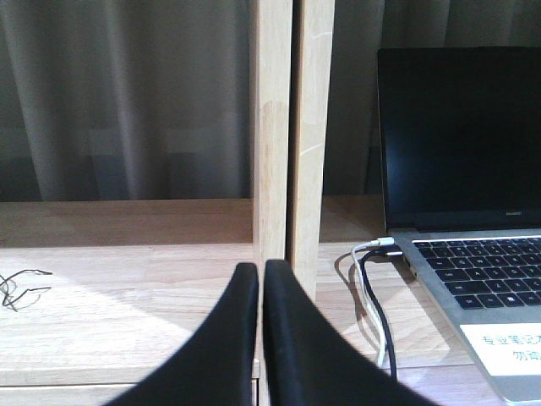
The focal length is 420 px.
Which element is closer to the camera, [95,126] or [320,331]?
[320,331]

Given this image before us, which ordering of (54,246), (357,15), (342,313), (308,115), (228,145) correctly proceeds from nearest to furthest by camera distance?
1. (308,115)
2. (342,313)
3. (54,246)
4. (357,15)
5. (228,145)

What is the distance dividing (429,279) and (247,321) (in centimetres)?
36.1

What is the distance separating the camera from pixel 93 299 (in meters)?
0.392

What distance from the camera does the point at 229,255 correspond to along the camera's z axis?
0.463 metres

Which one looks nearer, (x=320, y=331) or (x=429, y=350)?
(x=320, y=331)

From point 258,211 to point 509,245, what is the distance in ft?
1.054

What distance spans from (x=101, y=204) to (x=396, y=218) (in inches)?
15.57

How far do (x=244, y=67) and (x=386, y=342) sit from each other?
0.425 metres

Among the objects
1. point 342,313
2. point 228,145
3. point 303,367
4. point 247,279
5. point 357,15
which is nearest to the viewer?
point 303,367

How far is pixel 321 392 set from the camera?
0.061 metres

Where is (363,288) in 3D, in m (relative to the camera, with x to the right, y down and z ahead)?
(0.095, 0.095, 0.389)

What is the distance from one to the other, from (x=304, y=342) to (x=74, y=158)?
0.638m

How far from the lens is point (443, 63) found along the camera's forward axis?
50.7cm

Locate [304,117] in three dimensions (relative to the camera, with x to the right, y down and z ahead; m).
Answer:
(0.027, -0.042, 0.257)

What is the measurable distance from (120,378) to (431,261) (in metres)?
0.307

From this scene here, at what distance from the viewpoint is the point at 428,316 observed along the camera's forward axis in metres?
0.371

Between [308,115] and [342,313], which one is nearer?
[308,115]

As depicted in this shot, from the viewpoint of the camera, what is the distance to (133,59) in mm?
599

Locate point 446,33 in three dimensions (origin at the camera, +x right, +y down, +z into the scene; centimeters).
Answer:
(26.8, -22.1, 60.9)

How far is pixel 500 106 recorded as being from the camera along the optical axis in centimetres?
50.6

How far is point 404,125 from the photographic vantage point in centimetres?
49.7

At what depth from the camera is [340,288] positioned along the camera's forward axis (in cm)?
41.0
